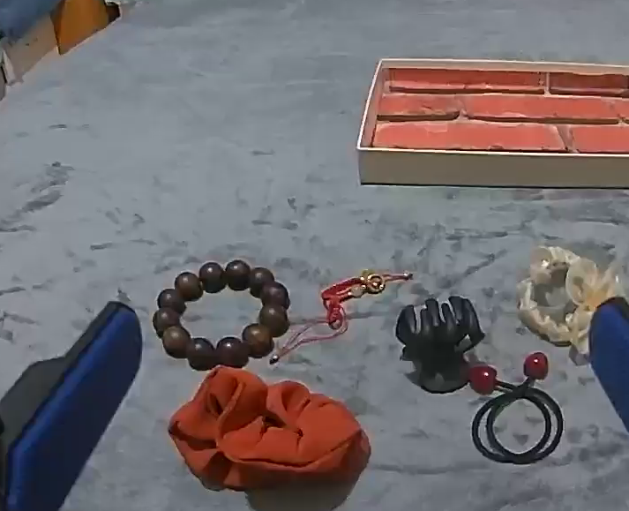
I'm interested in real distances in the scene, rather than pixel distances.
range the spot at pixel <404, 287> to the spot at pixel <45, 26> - 200 cm
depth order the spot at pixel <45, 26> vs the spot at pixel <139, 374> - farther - The spot at pixel <45, 26>
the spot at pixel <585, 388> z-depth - 29 cm
